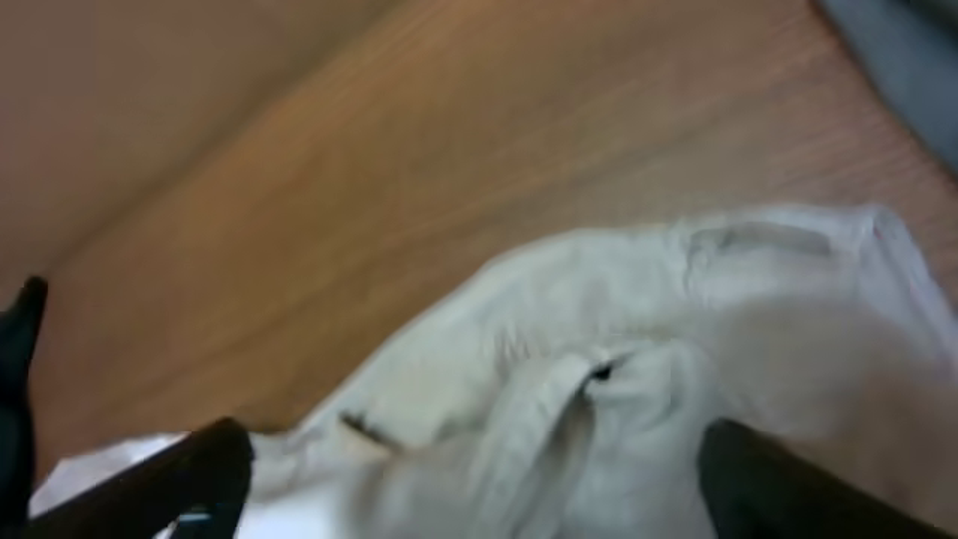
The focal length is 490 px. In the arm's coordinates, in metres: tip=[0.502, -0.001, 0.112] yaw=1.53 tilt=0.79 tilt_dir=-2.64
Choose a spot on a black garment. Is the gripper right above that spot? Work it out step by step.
Black garment: pixel (900, 32)
Going straight down, the gripper lands at: (606, 412)
Error right in the picture ~ 0.103 m
Error up in the picture ~ 0.120 m
Picture right, in the arm's axes = (cos(yaw), sin(yaw)) = (cos(1.53), sin(1.53)) = (0.041, 0.999)
Picture up, in the arm's axes = (-sin(yaw), cos(yaw)) = (-0.999, 0.041)
Move = error right * picture right + error up * picture up = 0.103 * (0.041, 0.999) + 0.120 * (-0.999, 0.041) = (-0.116, 0.108) m
New position = tip + move = (0.502, -0.001) + (-0.116, 0.108) = (0.386, 0.107) m
Length of the move = sqrt((-0.116)**2 + 0.108**2) = 0.158 m
Lined up (within 0.02 m)? 0.158 >= 0.02, so no
